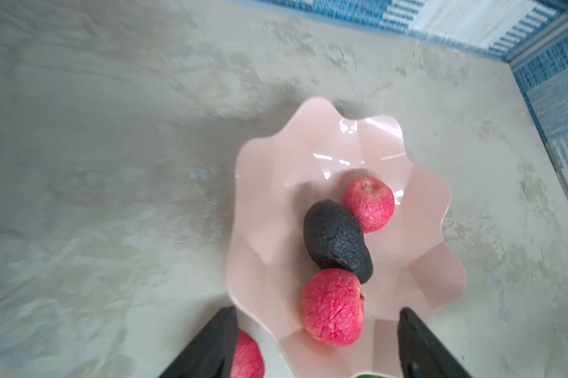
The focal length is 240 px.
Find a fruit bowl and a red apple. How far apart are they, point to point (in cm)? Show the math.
Fruit bowl: pixel (298, 166), depth ≈ 26.8 cm
Red apple: pixel (332, 293), depth ≈ 19.0 cm
Offset in the image plane ≈ 10.3 cm
Depth offset = 26.8 − 19.0 = 7.8 cm
Total distance = √(offset in the image plane² + depth offset²) = √(10.3² + 7.8²) = 12.9 cm
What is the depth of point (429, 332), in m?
0.079
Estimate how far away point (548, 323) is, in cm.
38.1
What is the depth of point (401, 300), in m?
0.257
